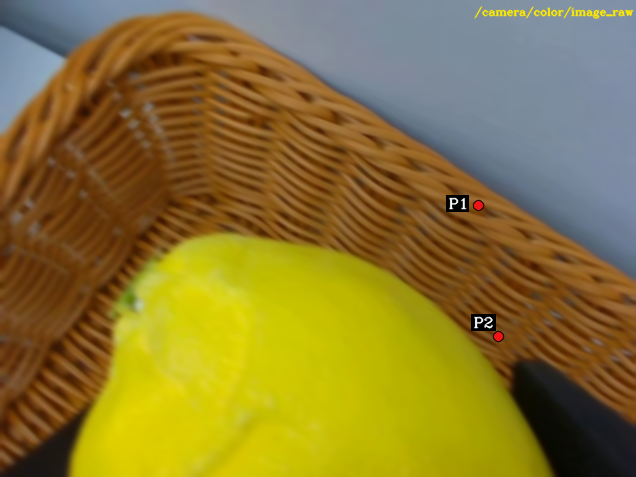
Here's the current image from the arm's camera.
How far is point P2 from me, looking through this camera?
approx. 26.0 cm
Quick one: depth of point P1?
approx. 23.3 cm
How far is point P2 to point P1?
approx. 6.3 cm
